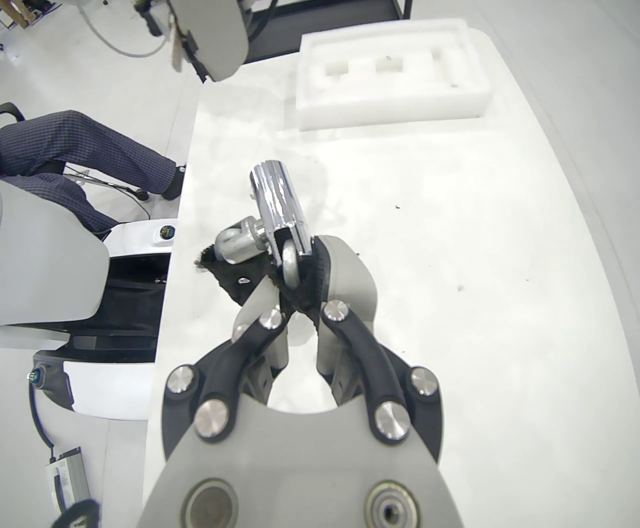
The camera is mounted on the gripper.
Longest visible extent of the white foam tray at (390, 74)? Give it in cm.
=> 29.7 cm
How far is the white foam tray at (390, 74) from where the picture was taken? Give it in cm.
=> 37.9 cm
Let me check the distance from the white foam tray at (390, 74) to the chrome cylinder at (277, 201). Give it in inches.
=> 16.8 in
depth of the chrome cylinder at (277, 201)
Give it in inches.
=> 3.8 in
